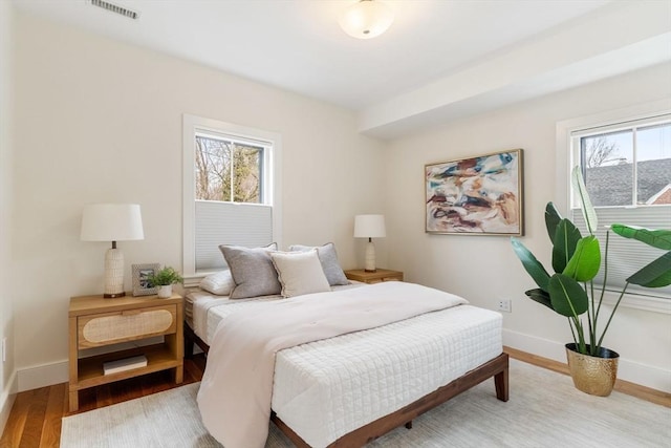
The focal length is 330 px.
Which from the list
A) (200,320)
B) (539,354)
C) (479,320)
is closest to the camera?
(479,320)

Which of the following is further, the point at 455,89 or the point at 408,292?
the point at 455,89

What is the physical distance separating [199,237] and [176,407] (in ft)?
4.71

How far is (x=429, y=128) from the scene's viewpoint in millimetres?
3930

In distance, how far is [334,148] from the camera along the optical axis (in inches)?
159

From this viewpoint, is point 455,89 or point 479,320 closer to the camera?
point 479,320

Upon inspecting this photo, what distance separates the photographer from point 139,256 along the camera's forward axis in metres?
2.73

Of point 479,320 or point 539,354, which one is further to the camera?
point 539,354

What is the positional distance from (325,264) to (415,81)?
6.66 ft

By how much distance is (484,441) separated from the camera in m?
1.80

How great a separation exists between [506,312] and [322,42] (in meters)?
3.00

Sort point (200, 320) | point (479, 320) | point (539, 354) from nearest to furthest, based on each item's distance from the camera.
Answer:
point (479, 320) → point (200, 320) → point (539, 354)

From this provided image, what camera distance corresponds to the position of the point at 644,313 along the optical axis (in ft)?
8.14

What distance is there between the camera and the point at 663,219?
240 centimetres

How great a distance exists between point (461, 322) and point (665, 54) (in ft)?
7.54

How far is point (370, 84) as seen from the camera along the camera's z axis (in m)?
3.40

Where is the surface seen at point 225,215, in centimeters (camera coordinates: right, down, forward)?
(-107, -8, 323)

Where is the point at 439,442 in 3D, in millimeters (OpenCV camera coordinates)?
(568, 1187, 1800)

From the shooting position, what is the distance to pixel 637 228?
6.82ft

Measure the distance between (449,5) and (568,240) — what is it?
1842 mm

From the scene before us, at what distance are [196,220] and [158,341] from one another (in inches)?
42.4

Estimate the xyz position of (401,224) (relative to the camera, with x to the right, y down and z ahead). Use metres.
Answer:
(0.86, 0.00, 4.32)

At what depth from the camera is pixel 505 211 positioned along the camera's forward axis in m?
3.22
